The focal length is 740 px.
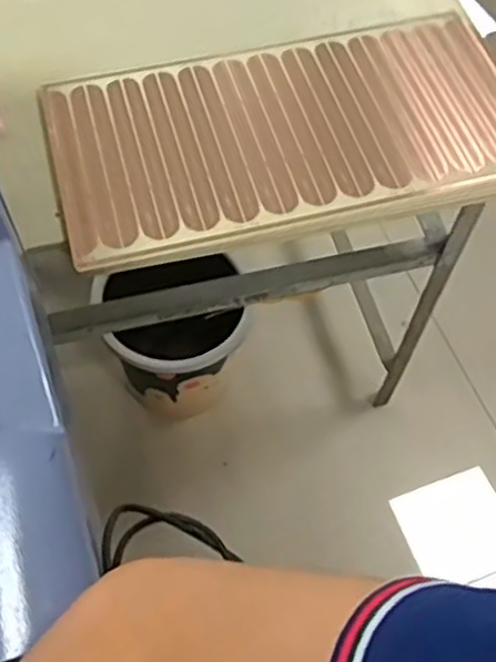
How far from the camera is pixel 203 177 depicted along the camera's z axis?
72.6 centimetres

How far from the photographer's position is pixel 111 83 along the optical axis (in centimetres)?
78.1

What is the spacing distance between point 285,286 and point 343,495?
1.957 feet

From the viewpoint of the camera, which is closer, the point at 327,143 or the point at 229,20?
the point at 327,143

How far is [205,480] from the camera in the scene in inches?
51.78

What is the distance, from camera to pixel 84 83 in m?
0.780

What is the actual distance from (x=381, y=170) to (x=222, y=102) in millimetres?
184

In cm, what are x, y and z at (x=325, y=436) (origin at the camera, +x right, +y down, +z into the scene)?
(14.5, 19.5, 141.7)

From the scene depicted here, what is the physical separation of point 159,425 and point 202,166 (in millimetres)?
657

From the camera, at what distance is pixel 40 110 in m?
0.765

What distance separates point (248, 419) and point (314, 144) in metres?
0.716

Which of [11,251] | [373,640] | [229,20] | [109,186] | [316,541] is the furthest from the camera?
[316,541]

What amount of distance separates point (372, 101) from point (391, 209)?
0.444 feet

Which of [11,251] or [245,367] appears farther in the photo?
[245,367]

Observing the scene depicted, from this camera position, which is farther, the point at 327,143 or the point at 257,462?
the point at 257,462

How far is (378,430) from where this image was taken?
143.2 cm

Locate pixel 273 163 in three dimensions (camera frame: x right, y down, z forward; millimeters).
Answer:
(26, -170, 741)

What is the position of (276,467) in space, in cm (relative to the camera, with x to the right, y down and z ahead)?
(5.1, 24.5, 137.4)

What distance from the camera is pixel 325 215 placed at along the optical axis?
2.334 feet

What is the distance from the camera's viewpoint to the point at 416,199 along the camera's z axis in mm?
736

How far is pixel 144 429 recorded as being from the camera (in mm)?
1280

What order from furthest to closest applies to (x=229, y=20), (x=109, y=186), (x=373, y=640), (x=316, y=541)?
(x=316, y=541) > (x=229, y=20) > (x=109, y=186) > (x=373, y=640)

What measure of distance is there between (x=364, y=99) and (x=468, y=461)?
84.7cm
